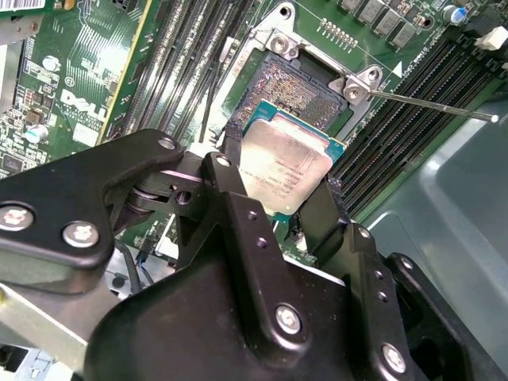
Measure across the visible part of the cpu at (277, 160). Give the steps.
True span ~ 4.3 cm
Edges: (241, 138), (318, 185)
Span in pixels = sqrt((318 - 241)**2 + (185 - 138)**2) = 90 px
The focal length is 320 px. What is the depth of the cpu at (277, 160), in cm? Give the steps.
Depth = focal length * true span / span in pixels = 320 * 4.3 / 90 = 15.3 cm
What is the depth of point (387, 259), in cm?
11.6
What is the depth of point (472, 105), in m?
0.171
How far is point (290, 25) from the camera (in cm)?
15.2
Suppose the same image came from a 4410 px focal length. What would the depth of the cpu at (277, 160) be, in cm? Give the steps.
Depth = focal length * true span / span in pixels = 4410 * 4.3 / 90 = 210.7 cm
